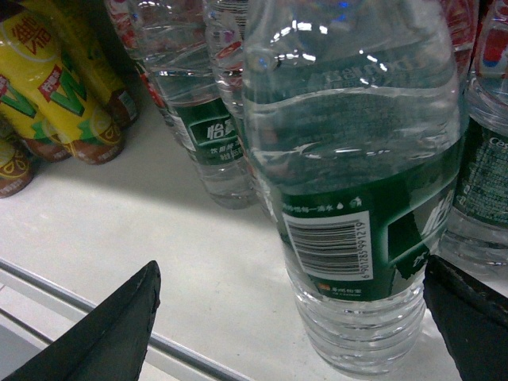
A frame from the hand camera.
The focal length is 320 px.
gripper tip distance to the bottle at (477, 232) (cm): 13.3
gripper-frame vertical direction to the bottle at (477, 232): down
